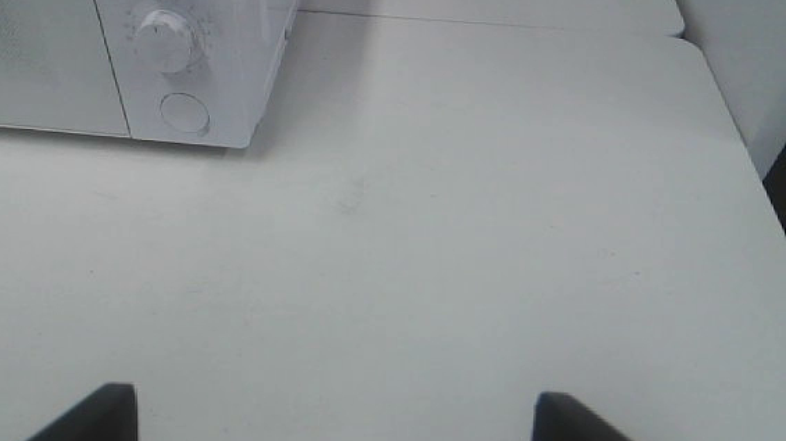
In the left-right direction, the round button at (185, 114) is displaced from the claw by 11 centimeters to the left.
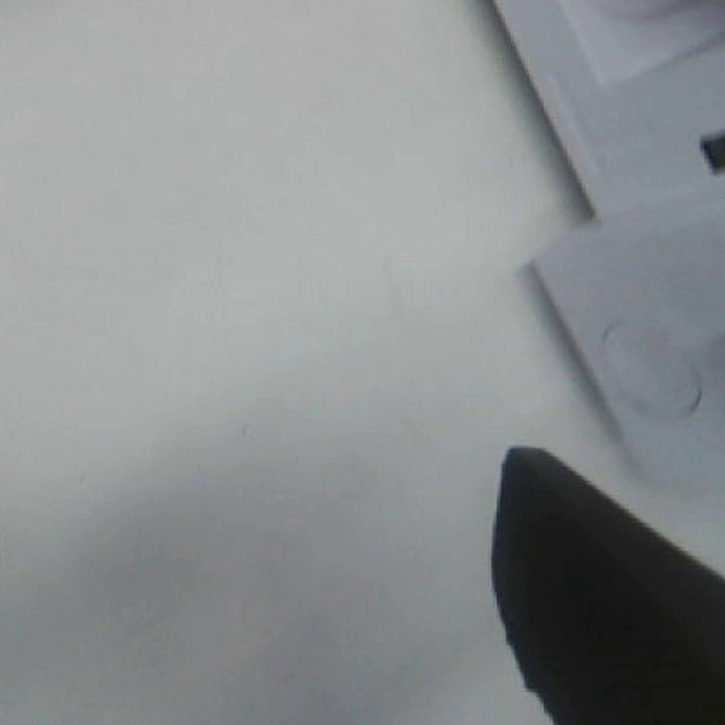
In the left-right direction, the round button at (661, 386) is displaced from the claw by 13 centimeters to the right.
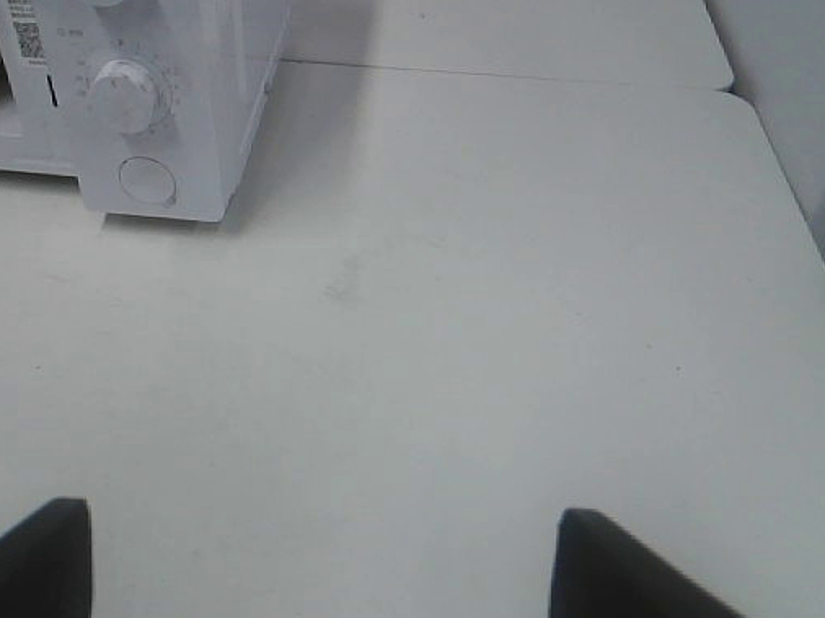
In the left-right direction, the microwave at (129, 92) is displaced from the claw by 10 centimeters to the left.
